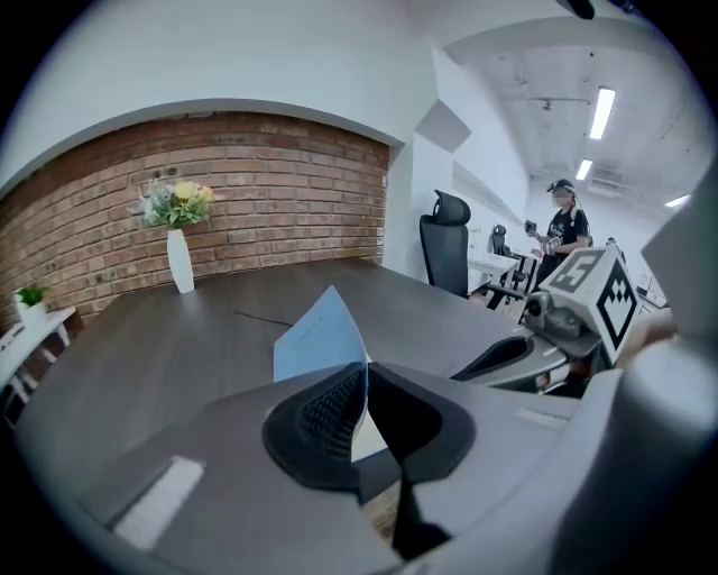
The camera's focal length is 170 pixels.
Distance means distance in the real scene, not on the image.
The vector from the spot at pixel (219, 388) to the spot at pixel (255, 194) has a length of 0.695m.
Seen from the camera, the spot at pixel (255, 194) lies at a depth of 0.578m.
With the spot at pixel (438, 311) set to zero depth, the spot at pixel (454, 248) sits at 0.462m.
